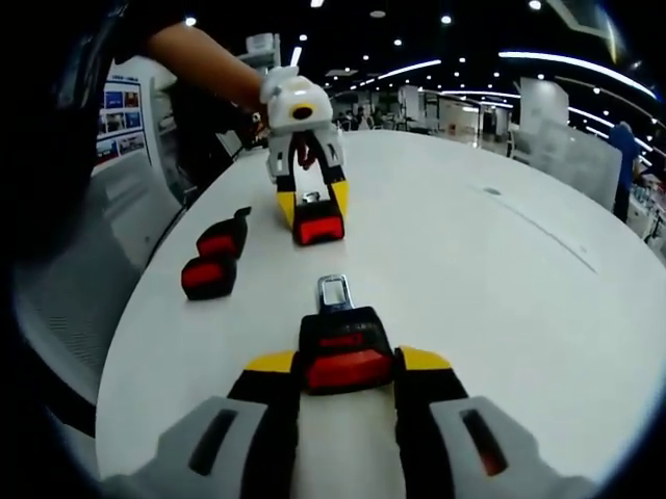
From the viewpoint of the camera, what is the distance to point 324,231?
0.227 m

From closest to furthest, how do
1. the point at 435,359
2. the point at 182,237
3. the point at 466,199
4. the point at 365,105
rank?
the point at 435,359
the point at 182,237
the point at 466,199
the point at 365,105

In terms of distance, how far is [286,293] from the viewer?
180 mm

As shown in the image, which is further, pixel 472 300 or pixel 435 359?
pixel 472 300

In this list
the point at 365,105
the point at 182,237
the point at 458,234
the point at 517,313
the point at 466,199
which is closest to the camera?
the point at 517,313

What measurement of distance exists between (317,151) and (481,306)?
25.4cm

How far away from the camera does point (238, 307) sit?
170 millimetres

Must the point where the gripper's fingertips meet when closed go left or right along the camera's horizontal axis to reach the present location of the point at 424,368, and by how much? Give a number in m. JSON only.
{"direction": "right", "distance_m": 0.032}

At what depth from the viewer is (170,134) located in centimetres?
157.5

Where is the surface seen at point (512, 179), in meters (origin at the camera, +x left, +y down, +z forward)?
(-0.471, -0.207, 0.438)

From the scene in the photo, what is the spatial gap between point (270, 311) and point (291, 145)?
0.210 metres

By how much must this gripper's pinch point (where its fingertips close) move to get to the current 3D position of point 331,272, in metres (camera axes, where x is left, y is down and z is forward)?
(0.012, -0.046, 0.072)

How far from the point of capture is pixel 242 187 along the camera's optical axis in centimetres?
47.2

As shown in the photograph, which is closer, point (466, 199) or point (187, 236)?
point (187, 236)

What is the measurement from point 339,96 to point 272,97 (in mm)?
6334

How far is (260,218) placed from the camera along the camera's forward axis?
0.307 metres

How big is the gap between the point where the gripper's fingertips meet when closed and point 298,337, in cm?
3.9

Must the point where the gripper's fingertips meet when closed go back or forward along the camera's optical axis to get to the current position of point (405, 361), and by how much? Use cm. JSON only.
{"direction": "back", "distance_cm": 3.5}

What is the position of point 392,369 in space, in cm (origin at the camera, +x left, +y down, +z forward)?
(-2.7, 5.9, 10.0)

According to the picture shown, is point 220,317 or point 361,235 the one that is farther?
point 361,235

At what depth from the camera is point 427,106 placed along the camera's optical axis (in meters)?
4.507

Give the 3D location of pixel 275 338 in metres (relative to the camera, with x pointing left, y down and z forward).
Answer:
(0.046, 0.059, 0.144)

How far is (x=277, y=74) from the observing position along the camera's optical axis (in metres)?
0.179

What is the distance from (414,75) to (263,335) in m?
6.649

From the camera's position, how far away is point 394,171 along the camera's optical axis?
46.6cm

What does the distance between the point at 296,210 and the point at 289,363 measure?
0.188 m

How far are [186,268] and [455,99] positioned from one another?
21.562 ft
